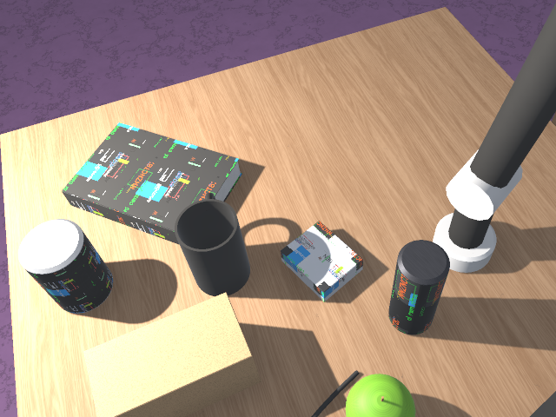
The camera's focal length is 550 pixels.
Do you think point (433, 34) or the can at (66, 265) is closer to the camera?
can at (66, 265)
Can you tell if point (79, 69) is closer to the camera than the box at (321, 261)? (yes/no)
No.
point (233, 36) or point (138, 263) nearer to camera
point (138, 263)
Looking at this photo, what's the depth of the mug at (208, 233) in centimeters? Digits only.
70.4
